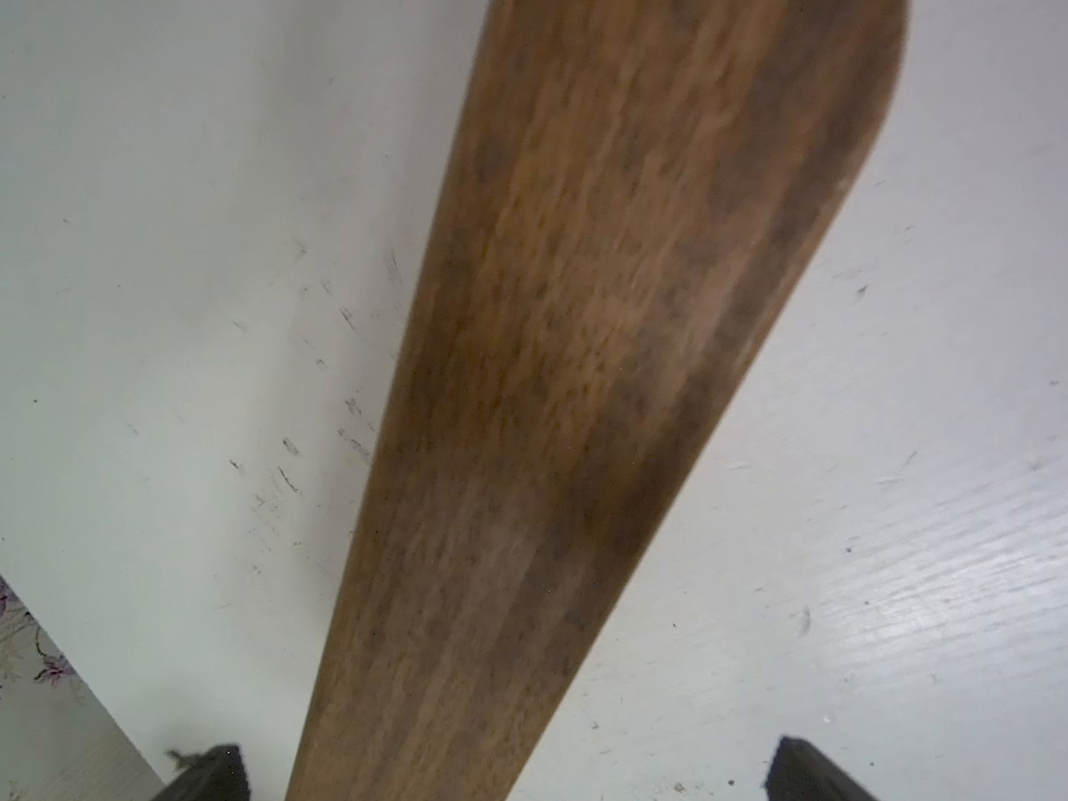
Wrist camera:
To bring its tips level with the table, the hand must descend 0.089 m.
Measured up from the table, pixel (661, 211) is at 0.081 m.
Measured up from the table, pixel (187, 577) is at 0.000 m.
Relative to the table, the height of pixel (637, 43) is 0.084 m.
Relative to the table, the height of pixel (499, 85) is 0.085 m.
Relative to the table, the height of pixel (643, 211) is 0.082 m.
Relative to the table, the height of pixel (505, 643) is 0.080 m.
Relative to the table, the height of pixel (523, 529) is 0.081 m.
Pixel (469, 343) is 0.084 m above the table.
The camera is 0.155 m above the table.
